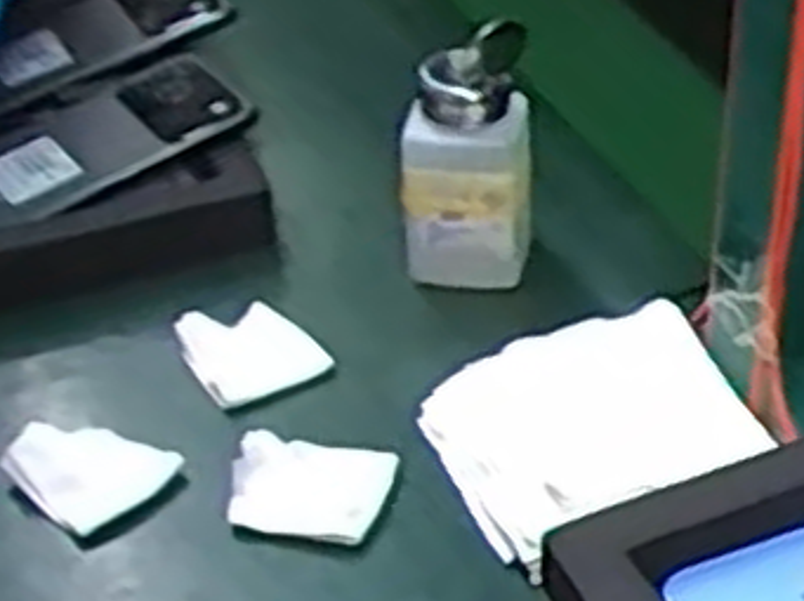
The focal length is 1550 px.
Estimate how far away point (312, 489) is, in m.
0.588
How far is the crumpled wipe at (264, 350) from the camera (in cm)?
65.5
